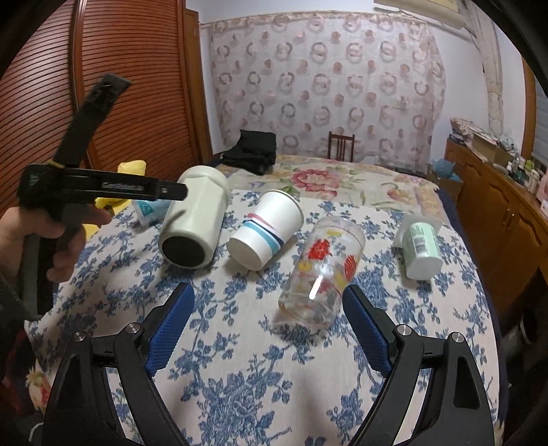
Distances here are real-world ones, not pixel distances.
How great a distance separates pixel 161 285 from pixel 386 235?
315mm

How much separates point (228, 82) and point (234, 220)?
2.05 meters

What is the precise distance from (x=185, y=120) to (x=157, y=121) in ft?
0.77

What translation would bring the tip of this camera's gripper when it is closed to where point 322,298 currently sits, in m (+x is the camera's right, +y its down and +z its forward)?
(0.041, 0.019, 0.026)

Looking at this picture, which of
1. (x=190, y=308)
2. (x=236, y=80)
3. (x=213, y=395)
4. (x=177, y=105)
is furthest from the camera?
(x=236, y=80)

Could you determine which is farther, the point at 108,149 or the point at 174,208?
the point at 108,149

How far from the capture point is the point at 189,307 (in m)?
0.10

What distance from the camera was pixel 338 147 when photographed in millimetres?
1802

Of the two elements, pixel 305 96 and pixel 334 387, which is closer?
pixel 334 387

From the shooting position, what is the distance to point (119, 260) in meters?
0.26

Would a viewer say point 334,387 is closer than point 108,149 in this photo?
Yes

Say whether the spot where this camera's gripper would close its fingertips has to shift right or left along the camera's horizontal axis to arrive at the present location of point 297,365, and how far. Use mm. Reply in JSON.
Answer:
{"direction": "right", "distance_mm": 24}

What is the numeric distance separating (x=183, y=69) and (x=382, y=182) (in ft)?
4.33

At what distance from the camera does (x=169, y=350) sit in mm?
74

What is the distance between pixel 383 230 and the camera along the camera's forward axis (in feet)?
0.94

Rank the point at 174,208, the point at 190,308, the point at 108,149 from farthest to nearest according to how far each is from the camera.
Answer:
the point at 108,149 > the point at 174,208 > the point at 190,308

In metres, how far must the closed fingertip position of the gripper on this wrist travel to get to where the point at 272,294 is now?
0.09

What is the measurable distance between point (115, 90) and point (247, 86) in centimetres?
204.5

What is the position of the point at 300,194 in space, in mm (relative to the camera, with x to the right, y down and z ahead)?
(145, -148, 941)

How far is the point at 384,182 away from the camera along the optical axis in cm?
101.0

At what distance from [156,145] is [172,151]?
0.450ft

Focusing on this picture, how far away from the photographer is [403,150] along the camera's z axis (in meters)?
1.56

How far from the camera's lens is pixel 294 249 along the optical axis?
0.885ft

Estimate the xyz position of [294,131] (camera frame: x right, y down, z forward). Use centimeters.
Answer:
(24.4, -92.0, 186.4)

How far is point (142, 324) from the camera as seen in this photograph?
7.1cm

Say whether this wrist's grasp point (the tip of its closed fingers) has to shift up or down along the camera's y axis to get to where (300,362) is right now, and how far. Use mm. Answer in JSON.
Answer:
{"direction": "down", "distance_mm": 79}

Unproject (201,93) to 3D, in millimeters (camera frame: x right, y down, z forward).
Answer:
(-652, -1307, 1681)
